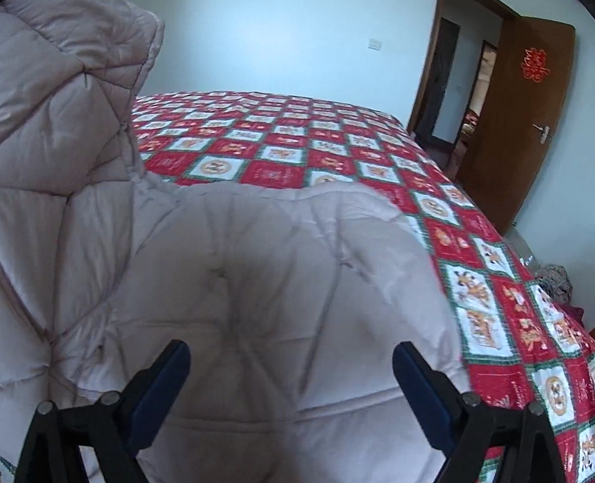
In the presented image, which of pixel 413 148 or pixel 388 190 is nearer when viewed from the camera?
pixel 388 190

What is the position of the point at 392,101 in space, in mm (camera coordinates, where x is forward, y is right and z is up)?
(1717, 720, 1085)

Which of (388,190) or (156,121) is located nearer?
(388,190)

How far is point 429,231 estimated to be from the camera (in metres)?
0.37

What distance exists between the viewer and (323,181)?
1.395 feet

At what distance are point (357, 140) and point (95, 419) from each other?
697 millimetres

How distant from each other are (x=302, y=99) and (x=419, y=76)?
50.51 inches

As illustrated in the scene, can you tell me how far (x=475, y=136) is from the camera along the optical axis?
6.853 feet

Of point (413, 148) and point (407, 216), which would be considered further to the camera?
point (413, 148)

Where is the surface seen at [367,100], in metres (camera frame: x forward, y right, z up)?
(1.750, 0.533, 1.082)

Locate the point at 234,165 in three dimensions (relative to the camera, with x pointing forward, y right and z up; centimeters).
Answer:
(42.8, -10.6, 13.1)

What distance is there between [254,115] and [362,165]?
35.4cm

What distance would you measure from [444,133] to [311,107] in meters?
3.54

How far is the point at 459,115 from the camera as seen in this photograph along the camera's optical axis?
311.6 centimetres

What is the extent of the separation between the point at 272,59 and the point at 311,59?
0.28m

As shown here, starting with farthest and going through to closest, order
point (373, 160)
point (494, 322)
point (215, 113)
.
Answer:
point (215, 113)
point (373, 160)
point (494, 322)

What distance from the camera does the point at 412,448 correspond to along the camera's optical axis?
0.12m

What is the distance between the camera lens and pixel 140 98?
86.6cm

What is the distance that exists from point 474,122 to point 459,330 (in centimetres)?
388.5

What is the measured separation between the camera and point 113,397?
60 millimetres

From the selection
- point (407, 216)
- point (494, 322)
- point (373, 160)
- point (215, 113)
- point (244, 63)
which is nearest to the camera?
point (494, 322)

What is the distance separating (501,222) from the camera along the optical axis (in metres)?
1.73

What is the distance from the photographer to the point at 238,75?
1.69m
